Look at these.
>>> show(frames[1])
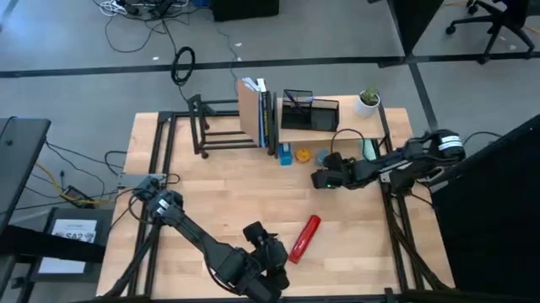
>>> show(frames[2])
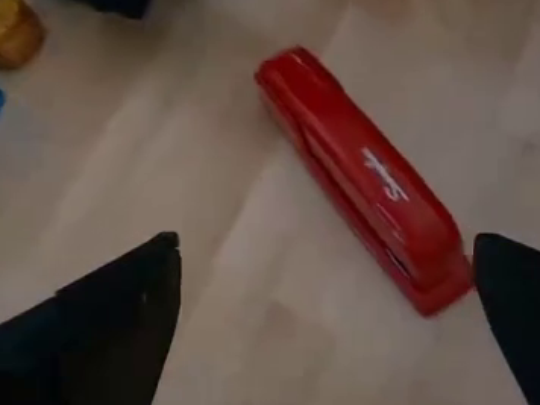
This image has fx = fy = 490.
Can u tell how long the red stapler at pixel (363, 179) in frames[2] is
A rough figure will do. about 179 millimeters
